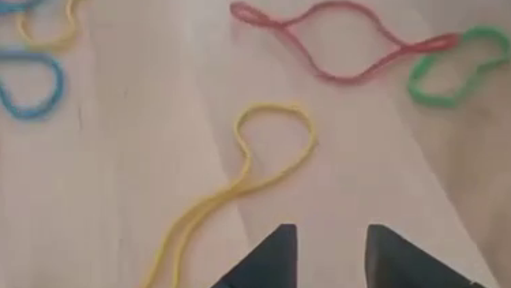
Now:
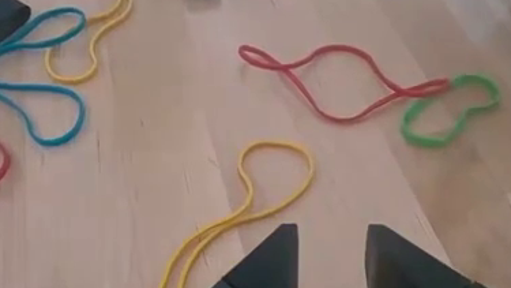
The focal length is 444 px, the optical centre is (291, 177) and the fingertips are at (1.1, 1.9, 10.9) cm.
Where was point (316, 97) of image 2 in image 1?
[315, 56]
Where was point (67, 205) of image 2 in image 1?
[48, 181]
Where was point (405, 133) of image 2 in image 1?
[412, 92]
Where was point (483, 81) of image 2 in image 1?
[494, 34]
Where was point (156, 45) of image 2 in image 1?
[138, 5]
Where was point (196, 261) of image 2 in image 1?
[193, 236]
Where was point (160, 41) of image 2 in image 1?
[143, 0]
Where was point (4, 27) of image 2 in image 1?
out of view
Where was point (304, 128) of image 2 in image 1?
[303, 90]
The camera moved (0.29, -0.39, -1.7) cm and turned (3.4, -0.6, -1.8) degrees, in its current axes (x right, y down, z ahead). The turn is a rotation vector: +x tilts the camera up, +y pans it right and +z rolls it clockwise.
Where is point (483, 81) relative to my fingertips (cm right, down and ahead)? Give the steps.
Same point in image 1: (494, 34)
Lens distortion: small
Without the rotation = (494, 34) rotated by (-3.4, 0.6, 1.8) degrees = (500, 68)
Parallax in x = 500 - 483 = 17 px
Pixels from centre = 500 - 291 = 209 px
Depth = (focal length × move right - pixels from centre × move ahead) / parallax = (444 × 0.29 - 209 × (-1.7)) / 17 = (128.76 - (-355.3)) / 17 = 484.06 / 17 = 28.5 cm
Right of the camera = (x - centre x) × depth / focal length = (483 - 291) × 28.5 / 444 = 12.3 cm
Down from the camera = (y - centre y) × depth / focal length = (81 - 177) × 28.5 / 444 = -6.2 cm
From the fingertips = (right, down, depth) - fingertips = (12.3, -6.2, 28.5) - (1.1, 1.9, 10.9) = (11.2, -8.1, 17.6) cm
If I closed now, would that point be between the fingertips? no
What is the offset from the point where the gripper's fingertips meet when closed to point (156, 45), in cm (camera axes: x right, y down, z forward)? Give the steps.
Same point in image 1: (138, 5)
Lens distortion: small, but the point shifts too little to triangulate reliably
Depth ≈ 27.6 cm
Right of the camera = (x - centre x) × depth / focal length = (156 - 291) × 27.6 / 444 = -8.4 cm
Down from the camera = (y - centre y) × depth / focal length = (45 - 177) × 27.6 / 444 = -8.2 cm
From the fingertips = (right, down, depth) - fingertips = (-8.4, -8.2, 27.6) - (1.1, 1.9, 10.9) = (-9.5, -10.1, 16.7) cm
If I closed now, would that point be between the fingertips? no
